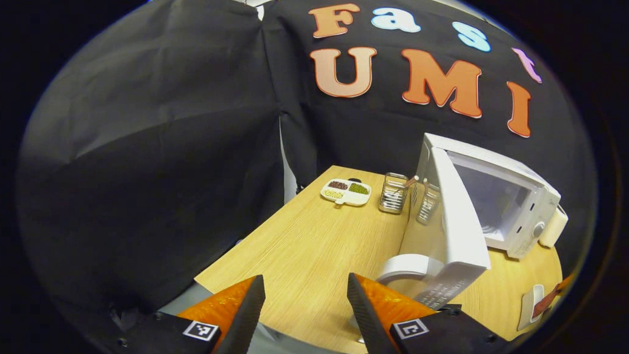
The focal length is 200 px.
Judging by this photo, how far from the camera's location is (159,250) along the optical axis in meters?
0.558

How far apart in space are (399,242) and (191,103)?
827mm

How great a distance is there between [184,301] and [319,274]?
1.054m

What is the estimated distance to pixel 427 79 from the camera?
0.608 metres

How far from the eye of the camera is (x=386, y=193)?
592mm

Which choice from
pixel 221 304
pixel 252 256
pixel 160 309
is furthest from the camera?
pixel 160 309

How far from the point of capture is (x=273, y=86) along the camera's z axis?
0.883 meters

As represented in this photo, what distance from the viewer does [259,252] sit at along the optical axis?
39.0cm

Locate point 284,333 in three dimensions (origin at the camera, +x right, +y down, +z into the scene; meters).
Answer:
(-0.042, 0.281, 0.209)

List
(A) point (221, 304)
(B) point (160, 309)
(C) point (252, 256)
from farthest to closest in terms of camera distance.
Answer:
1. (B) point (160, 309)
2. (C) point (252, 256)
3. (A) point (221, 304)

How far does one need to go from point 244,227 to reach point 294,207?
1.864ft

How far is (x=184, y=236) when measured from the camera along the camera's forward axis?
66.5 centimetres

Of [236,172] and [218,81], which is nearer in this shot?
[218,81]

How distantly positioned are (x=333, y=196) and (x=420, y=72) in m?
0.693

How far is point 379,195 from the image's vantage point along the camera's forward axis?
668mm

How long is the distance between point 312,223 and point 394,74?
2.480ft

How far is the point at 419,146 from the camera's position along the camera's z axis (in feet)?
2.537

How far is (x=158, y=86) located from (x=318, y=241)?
73.7 centimetres

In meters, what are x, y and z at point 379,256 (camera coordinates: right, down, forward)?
(0.153, 0.200, 0.389)

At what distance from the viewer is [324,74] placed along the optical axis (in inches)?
32.09

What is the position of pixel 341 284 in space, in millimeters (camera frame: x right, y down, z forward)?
(55, 231, 317)

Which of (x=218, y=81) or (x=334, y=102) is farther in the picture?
(x=334, y=102)

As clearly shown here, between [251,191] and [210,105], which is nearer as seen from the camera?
[210,105]
